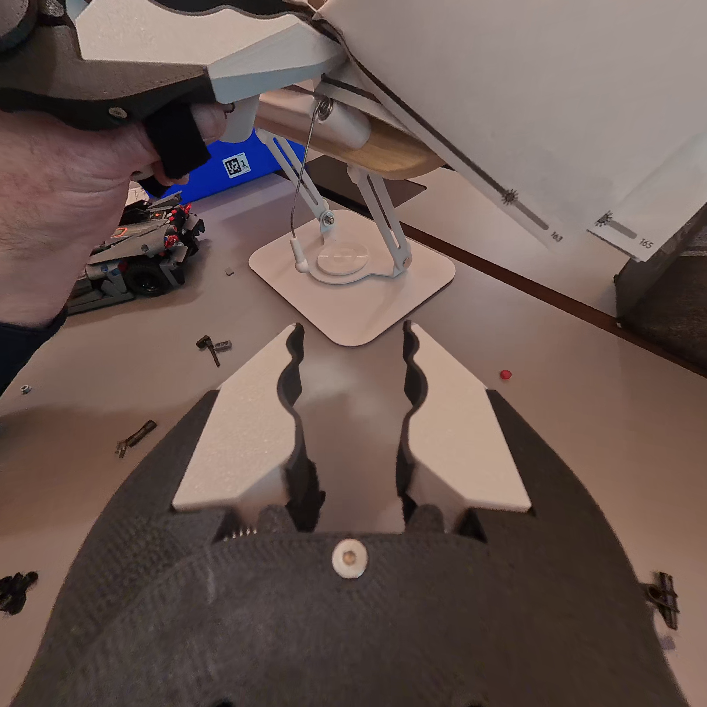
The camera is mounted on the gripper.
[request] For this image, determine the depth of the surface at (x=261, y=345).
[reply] About 0.301 m.
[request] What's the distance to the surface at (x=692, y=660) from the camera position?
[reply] Depth: 0.142 m.
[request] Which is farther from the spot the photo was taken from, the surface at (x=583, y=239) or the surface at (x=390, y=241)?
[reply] The surface at (x=583, y=239) sits farther back.
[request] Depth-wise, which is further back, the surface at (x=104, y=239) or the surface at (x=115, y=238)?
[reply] The surface at (x=115, y=238) is further.
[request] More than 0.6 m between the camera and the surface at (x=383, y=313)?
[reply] No.
